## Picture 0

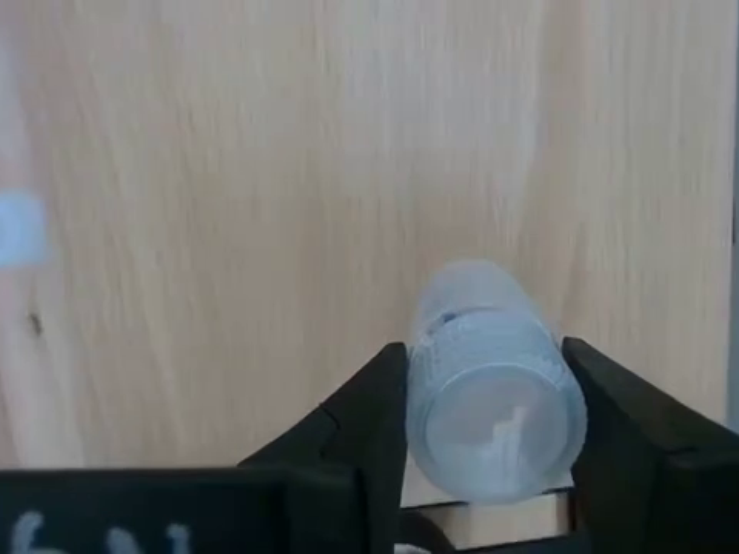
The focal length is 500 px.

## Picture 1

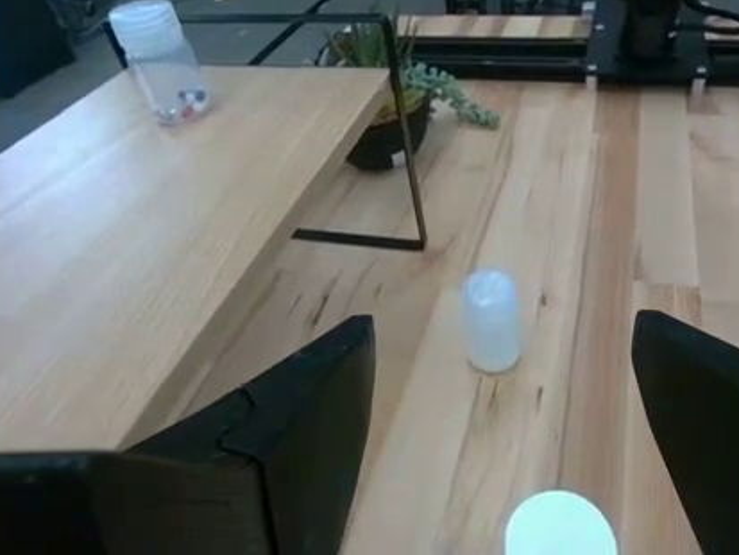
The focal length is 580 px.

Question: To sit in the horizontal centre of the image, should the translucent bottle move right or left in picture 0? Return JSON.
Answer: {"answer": "left"}

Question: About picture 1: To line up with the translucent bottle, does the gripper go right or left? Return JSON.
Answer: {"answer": "left"}

